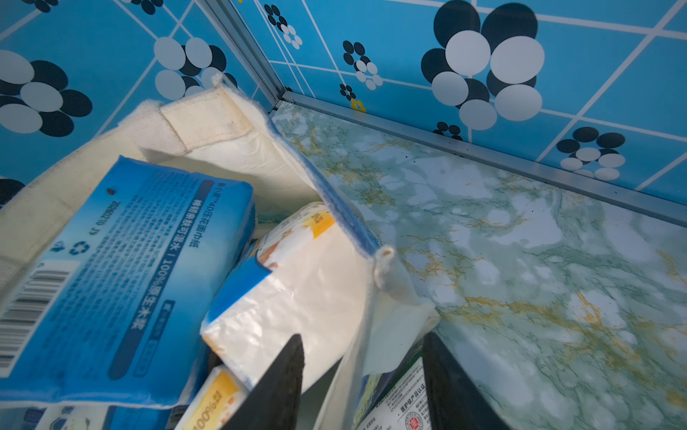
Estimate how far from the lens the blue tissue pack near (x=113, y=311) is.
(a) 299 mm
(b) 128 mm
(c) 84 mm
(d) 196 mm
(b)
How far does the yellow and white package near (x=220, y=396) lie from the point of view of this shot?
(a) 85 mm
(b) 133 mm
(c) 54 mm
(b)
